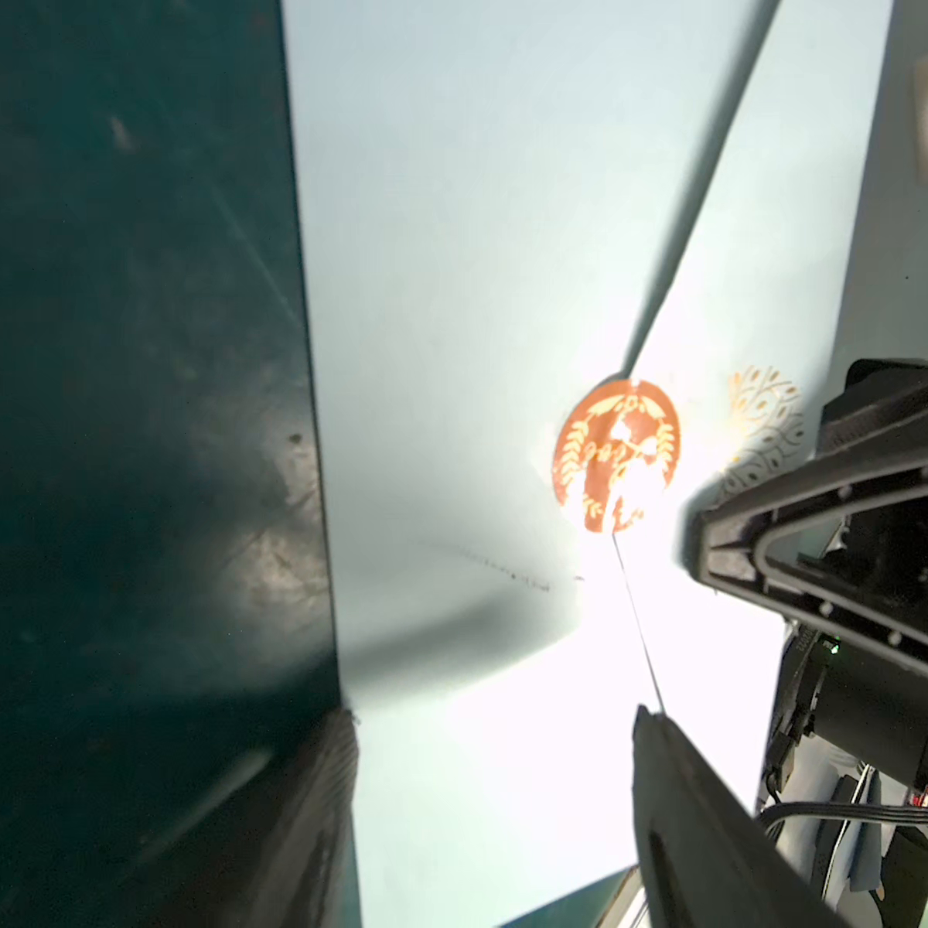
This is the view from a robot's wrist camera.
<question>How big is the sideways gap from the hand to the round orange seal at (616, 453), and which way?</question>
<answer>Right: 1.0 in</answer>
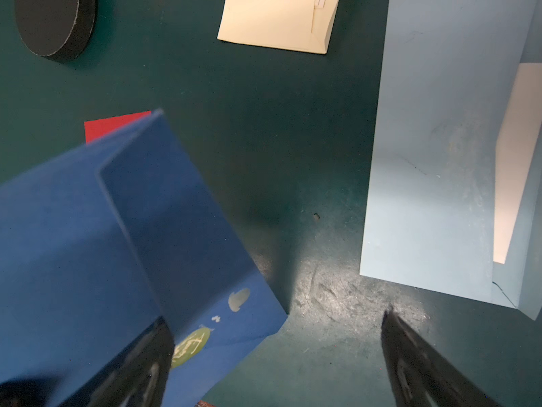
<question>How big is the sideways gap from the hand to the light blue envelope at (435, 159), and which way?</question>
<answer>Right: 4.9 in</answer>
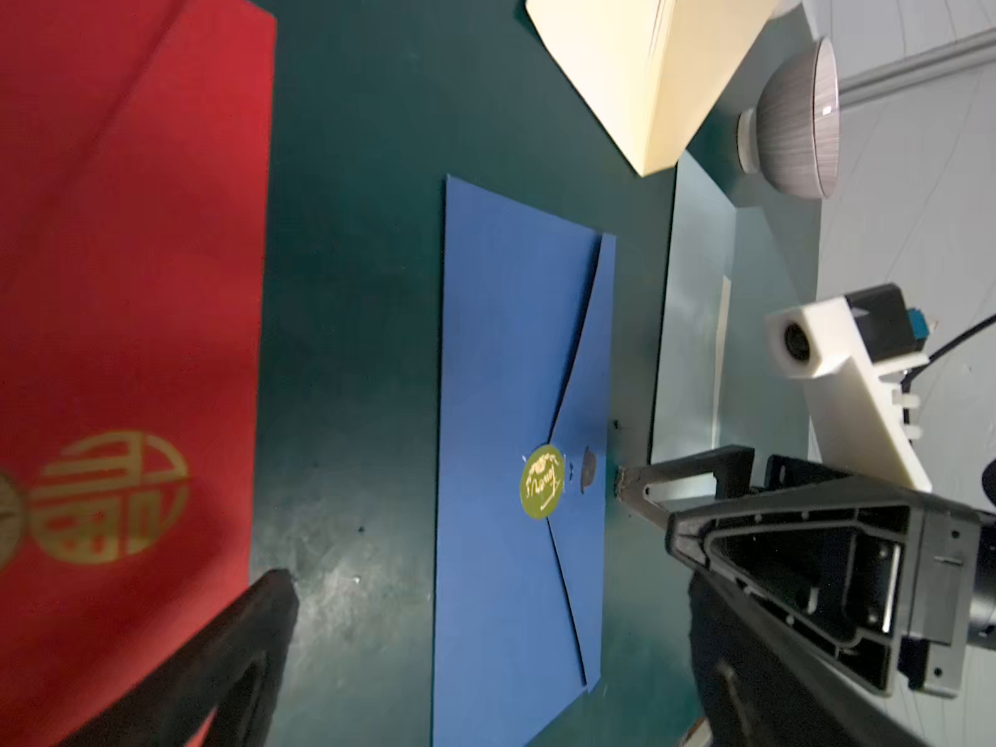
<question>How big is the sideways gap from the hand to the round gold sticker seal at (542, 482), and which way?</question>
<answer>Right: 0.8 in</answer>
